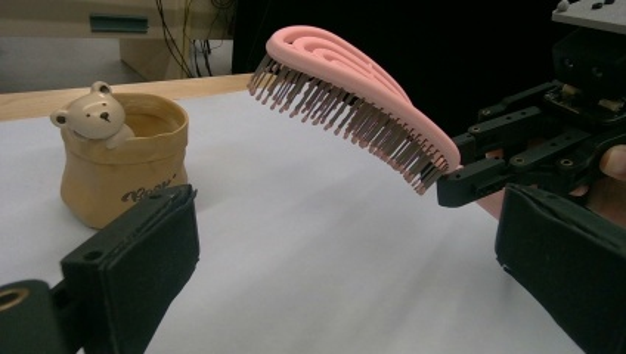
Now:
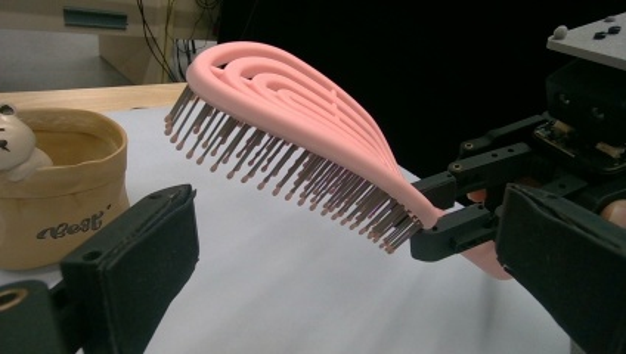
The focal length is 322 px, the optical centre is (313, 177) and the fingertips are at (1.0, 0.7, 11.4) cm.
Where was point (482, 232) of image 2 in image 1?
[498, 178]
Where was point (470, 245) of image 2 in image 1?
[488, 190]
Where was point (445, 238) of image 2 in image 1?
[467, 184]
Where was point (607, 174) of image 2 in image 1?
[607, 125]
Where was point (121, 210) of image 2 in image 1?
[181, 180]
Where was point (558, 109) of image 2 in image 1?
[564, 73]
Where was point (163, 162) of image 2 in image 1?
[206, 145]
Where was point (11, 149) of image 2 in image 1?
[111, 120]
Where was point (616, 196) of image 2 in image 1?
[615, 142]
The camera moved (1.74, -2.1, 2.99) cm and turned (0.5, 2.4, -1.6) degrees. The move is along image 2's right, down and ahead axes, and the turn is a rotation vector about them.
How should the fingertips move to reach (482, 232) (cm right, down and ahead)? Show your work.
Match in image 1: (498, 178)
Lens distortion: small
With the camera's turn undone = (498, 178) rotated by (-0.5, -2.4, 1.6) degrees = (480, 186)
Disparity in y = 186 - 232 = -46 px
Pixels from centre = 186 - 177 = 9 px
Depth = (focal length * move down - pixels from centre * move ahead) / disparity = (322 * (-2.1) - 9 * 2.99) / (-46) = (-676.2 - 26.91) / (-46) = -703.11 / (-46) = 15.3 cm
Right of the camera = (x - centre x) * depth / focal length = (482 - 313) * 15.3 / 322 = 8.0 cm
Down from the camera = (y - centre y) * depth / focal length = (232 - 177) * 15.3 / 322 = 2.6 cm
Offset = (right, down, depth) - fingertips = (8.0, 2.6, 15.3) - (1.0, 0.7, 11.4) = (7.0, 1.9, 3.9) cm
Between the fingers? no
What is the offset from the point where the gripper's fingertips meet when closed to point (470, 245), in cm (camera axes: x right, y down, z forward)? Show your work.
Match in image 1: (488, 190)
Lens distortion: small
With the camera's turn undone = (488, 190) rotated by (-0.5, -2.4, 1.6) degrees = (471, 197)
Disparity in y = 197 - 245 = -48 px
Pixels from centre = 197 - 177 = 20 px
Depth = (focal length * move down - pixels from centre * move ahead) / disparity = (322 * (-2.1) - 20 * 2.99) / (-48) = (-676.2 - 59.8) / (-48) = -736 / (-48) = 15.3 cm
Right of the camera = (x - centre x) * depth / focal length = (470 - 313) * 15.3 / 322 = 7.5 cm
Down from the camera = (y - centre y) * depth / focal length = (245 - 177) * 15.3 / 322 = 3.2 cm
Offset = (right, down, depth) - fingertips = (7.5, 3.2, 15.3) - (1.0, 0.7, 11.4) = (6.5, 2.5, 3.9) cm
Between the fingers? no
